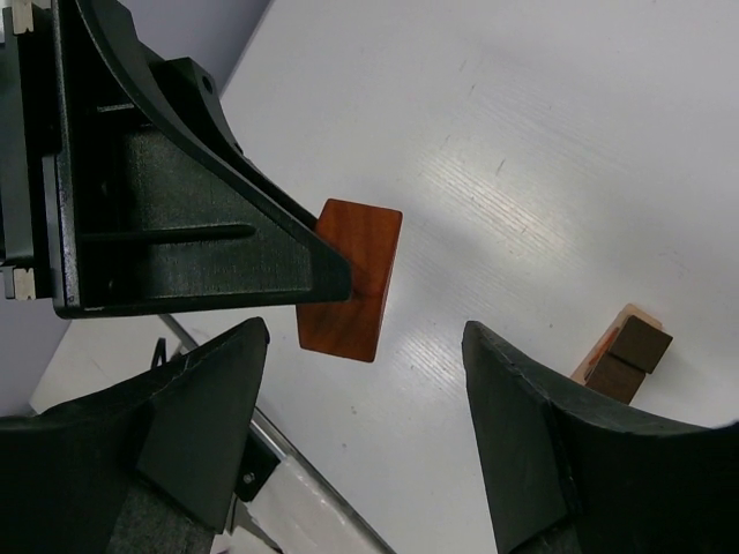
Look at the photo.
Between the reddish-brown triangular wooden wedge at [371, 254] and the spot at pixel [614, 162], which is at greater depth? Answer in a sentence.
The spot at pixel [614, 162] lies farther out.

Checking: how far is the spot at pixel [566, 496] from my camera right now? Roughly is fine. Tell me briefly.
Approximately 0.06 m.

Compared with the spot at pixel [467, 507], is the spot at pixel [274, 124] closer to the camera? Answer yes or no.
No.

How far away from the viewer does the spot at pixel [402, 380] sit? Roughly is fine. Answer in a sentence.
It's about 0.47 m away.

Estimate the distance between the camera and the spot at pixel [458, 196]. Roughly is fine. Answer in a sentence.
It's about 0.46 m away.

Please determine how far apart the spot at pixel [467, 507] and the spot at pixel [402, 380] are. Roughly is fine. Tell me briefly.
Around 0.14 m, point to point.

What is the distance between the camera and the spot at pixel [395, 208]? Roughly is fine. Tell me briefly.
Approximately 0.49 m.

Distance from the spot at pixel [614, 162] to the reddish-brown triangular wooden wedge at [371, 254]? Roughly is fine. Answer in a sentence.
That's roughly 0.34 m.

